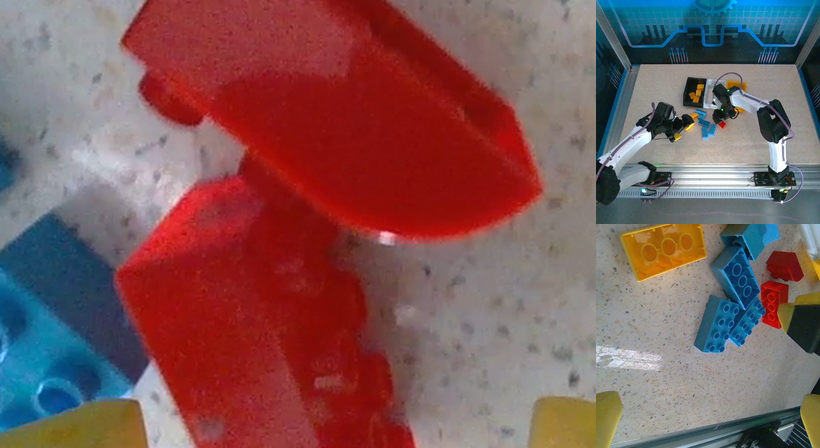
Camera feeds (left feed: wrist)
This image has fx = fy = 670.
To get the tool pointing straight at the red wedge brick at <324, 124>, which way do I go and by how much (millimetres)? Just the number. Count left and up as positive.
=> [2, 45]
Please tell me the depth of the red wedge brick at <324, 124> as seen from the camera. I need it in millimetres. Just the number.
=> 75
